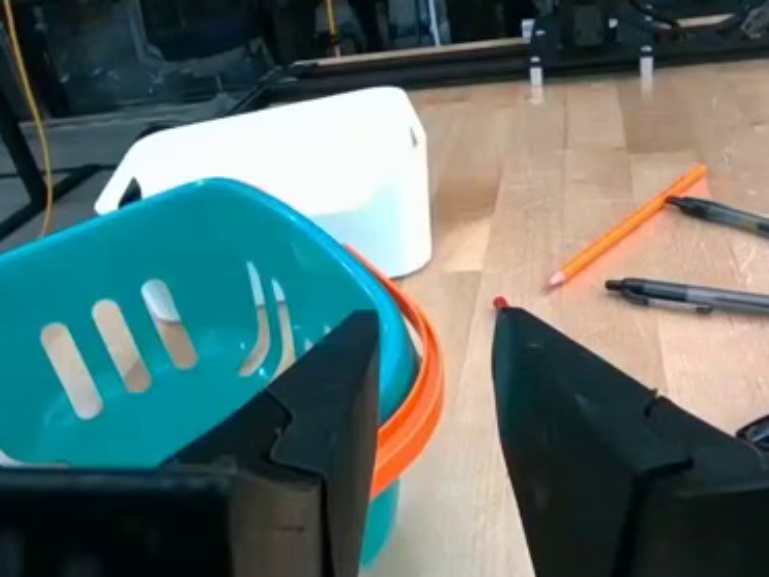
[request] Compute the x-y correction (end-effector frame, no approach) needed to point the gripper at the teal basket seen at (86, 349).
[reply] 16.5 cm to the left / 12.6 cm down.
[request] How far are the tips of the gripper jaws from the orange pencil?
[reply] Roughly 29.8 cm.
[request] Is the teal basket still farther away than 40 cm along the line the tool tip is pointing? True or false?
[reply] False.
